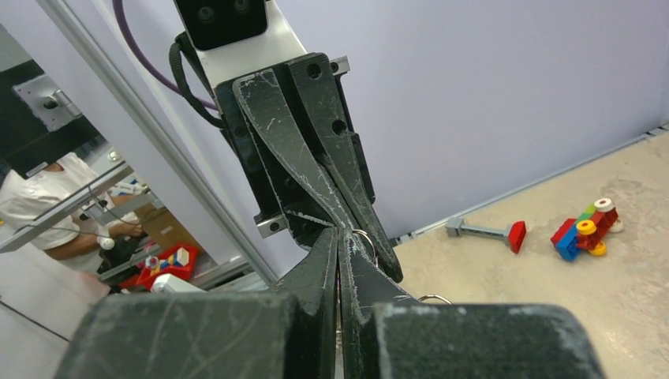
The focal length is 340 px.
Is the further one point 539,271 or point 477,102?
point 477,102

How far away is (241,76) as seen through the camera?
187 millimetres

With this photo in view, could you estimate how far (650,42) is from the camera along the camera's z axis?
0.712 meters

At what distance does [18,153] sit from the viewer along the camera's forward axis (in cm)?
83.9

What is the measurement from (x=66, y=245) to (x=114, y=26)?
1125 mm

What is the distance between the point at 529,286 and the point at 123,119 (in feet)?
3.137

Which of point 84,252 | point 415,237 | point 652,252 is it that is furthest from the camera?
point 84,252

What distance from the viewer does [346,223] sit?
156mm

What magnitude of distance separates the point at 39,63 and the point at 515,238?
1109 millimetres

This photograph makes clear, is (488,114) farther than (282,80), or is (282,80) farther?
(488,114)

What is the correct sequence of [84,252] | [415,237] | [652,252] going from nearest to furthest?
[652,252], [415,237], [84,252]

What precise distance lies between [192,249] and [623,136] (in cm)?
131.9

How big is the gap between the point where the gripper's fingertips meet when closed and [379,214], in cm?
73.6

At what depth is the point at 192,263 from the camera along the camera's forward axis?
117.5cm

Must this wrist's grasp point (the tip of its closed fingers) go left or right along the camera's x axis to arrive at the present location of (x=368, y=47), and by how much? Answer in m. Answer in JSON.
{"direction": "right", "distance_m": 0.056}

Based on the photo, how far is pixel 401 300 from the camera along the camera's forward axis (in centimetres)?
7.3

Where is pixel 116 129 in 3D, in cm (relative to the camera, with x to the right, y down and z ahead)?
(-55.7, -16.1, 84.2)

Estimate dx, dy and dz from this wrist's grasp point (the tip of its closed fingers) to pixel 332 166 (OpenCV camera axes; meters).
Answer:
(-0.002, -0.040, 0.021)

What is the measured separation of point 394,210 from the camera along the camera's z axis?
86.9cm

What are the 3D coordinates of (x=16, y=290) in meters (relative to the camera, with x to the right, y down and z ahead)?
(-2.130, 0.634, 2.222)

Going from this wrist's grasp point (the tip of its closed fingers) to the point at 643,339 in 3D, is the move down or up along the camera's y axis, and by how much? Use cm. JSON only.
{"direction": "down", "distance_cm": 18.2}

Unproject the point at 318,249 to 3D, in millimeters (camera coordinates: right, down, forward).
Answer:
(-7, 18, 113)

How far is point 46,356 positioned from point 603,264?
3.007 m

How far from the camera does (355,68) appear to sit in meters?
0.686

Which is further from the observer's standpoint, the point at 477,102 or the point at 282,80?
the point at 477,102

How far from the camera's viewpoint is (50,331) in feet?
7.519

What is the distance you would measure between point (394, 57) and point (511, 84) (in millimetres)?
267
